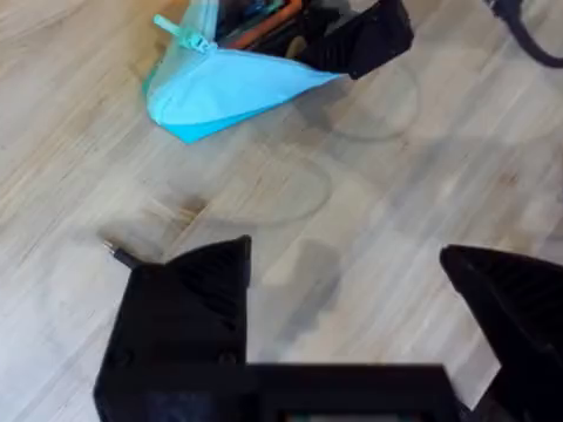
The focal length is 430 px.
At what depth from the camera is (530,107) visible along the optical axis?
538mm

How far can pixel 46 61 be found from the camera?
0.40 metres

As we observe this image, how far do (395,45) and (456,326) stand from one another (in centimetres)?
30.7

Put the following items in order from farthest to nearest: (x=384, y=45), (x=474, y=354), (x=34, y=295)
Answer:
1. (x=474, y=354)
2. (x=34, y=295)
3. (x=384, y=45)

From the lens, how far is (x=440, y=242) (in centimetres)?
48.5

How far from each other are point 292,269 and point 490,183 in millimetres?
257

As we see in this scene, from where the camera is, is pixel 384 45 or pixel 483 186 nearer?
pixel 384 45

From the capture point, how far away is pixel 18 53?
0.40 meters

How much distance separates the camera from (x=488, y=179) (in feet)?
1.68

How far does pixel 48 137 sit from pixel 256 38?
22.1 cm

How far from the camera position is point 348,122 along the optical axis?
47.5 centimetres

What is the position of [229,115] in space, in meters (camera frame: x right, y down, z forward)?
(-0.052, -0.094, 0.419)

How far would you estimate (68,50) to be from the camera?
40.8cm

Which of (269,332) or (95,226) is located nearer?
(95,226)

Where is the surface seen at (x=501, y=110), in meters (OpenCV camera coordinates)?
(0.259, -0.119, 0.527)

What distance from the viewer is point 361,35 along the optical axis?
0.35 metres

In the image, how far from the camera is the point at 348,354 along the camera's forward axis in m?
0.44

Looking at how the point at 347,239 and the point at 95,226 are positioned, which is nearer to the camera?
the point at 95,226

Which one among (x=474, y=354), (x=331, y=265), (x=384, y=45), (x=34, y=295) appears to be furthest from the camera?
(x=474, y=354)

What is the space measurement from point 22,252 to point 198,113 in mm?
207

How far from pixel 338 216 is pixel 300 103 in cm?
12.7

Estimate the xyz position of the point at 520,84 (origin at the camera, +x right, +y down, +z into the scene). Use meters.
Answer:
(0.286, -0.152, 0.538)

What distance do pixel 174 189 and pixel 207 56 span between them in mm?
135
